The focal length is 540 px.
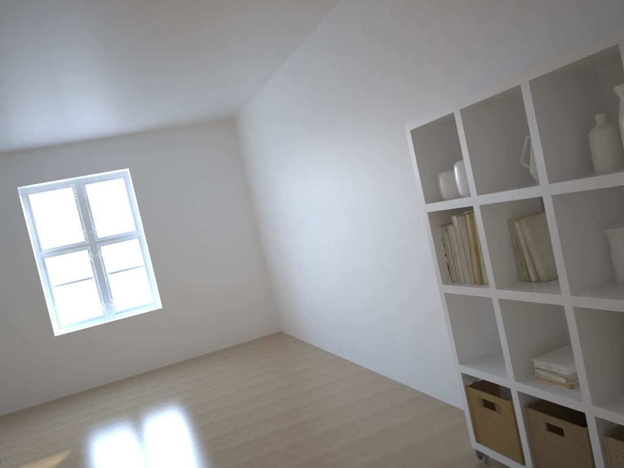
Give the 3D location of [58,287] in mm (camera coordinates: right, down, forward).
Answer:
(-2968, 532, 6335)

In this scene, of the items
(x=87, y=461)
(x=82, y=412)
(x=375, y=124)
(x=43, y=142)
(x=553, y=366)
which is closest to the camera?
(x=553, y=366)

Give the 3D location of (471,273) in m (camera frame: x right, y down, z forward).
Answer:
(0.75, 0.14, 2.54)

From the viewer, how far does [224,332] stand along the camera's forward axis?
6758 millimetres

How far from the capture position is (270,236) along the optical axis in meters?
6.50

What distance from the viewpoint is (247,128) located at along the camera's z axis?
20.8ft

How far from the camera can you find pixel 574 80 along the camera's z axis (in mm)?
1968

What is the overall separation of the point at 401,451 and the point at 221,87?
3705 mm

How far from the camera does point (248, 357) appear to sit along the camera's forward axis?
19.7 feet

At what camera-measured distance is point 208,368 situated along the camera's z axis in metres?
5.90

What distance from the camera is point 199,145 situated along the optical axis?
670 cm

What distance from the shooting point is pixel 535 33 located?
2.25 meters

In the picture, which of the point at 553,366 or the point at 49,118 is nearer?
the point at 553,366

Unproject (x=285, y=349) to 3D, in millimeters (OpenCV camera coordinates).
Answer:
(-294, 1188, 6002)

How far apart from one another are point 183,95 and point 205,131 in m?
1.52

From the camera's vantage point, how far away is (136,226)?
6.64 m

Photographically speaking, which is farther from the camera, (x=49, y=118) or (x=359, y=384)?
(x=49, y=118)

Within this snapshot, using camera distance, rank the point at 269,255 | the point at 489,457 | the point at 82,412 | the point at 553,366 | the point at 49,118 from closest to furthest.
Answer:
1. the point at 553,366
2. the point at 489,457
3. the point at 49,118
4. the point at 82,412
5. the point at 269,255

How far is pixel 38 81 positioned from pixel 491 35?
3174 millimetres

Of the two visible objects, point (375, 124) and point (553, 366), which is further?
point (375, 124)

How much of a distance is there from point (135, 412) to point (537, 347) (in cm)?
379

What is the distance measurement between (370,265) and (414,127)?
1737 mm

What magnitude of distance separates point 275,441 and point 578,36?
289cm
